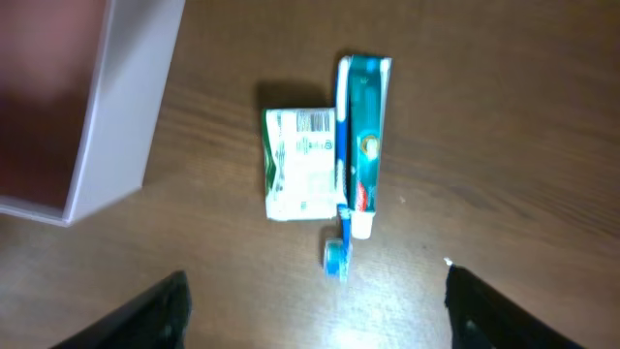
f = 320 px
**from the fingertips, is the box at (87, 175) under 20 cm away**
yes

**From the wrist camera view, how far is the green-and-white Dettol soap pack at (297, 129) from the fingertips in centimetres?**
15.4 cm

